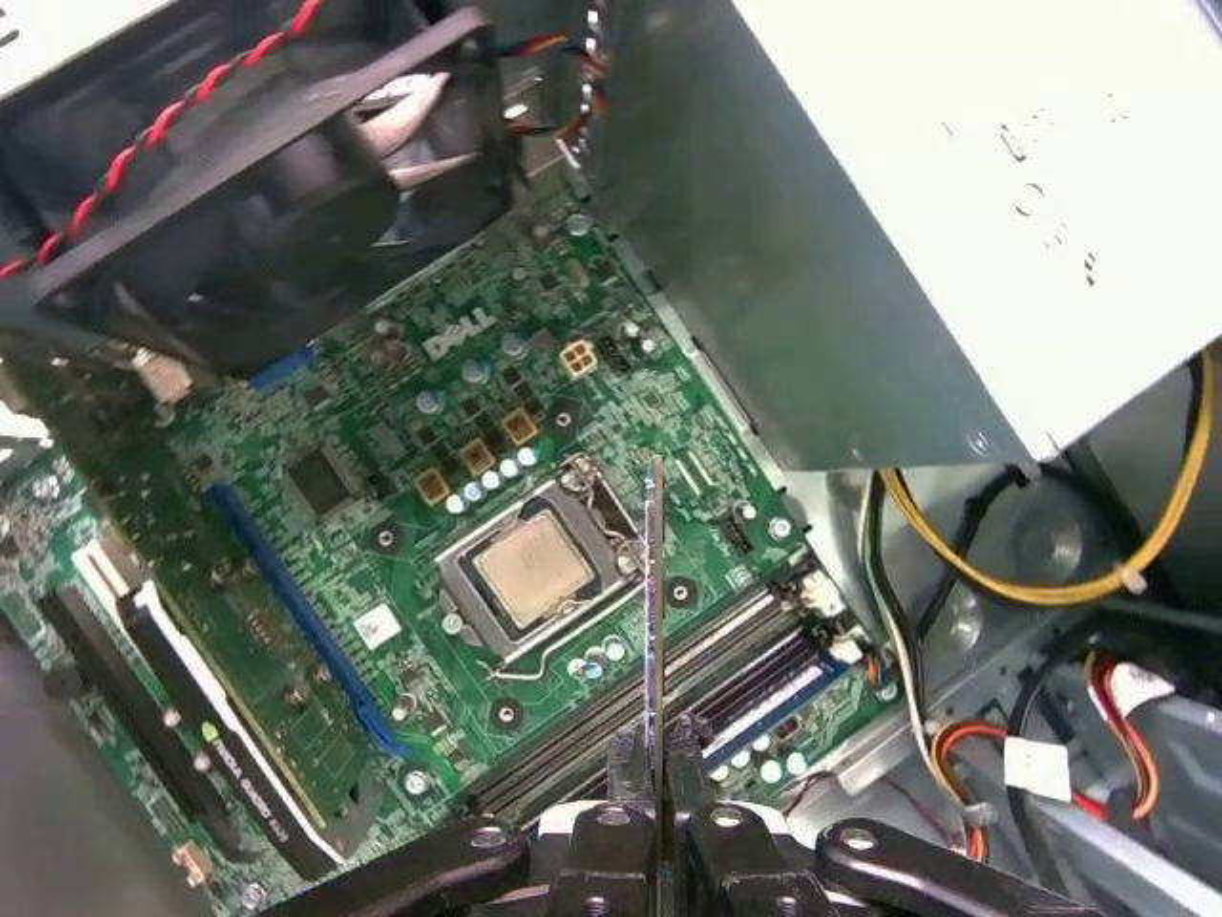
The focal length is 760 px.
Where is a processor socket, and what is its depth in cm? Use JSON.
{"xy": [548, 562], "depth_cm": 26.4}
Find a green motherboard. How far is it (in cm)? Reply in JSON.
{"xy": [417, 495], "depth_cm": 26.7}
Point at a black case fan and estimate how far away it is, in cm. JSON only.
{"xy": [260, 224], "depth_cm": 15.5}
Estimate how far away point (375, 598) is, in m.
0.265
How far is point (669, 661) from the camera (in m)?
0.269
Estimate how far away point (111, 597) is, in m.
0.243
